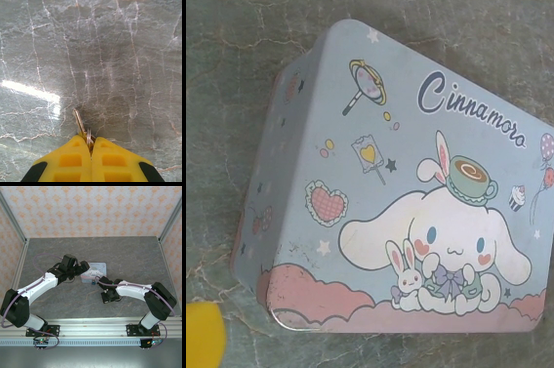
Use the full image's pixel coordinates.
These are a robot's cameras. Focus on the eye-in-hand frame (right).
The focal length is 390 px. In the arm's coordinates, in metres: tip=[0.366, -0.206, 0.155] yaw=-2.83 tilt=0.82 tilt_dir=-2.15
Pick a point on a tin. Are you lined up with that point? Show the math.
Tin: pixel (404, 198)
Spot straight below the gripper: (302, 276)
Offset right in the picture ≈ 0.048 m
Offset up in the picture ≈ 0.029 m
Picture right, in the arm's axes = (cos(yaw), sin(yaw)) = (cos(-2.83), sin(-2.83)) = (-0.952, -0.307)
Picture up, in the arm's axes = (-sin(yaw), cos(yaw)) = (0.307, -0.952)
Move = offset right · picture right + offset up · picture up = 0.048 · (-0.952, -0.307) + 0.029 · (0.307, -0.952) = (-0.037, -0.042) m
Target = tip + move = (0.366, -0.206) + (-0.037, -0.042) = (0.329, -0.248) m
Distance to move = √((-0.037)² + (-0.042)²) = 0.056 m
Lined up (within 0.02 m)? 0.056 ≥ 0.02, so no
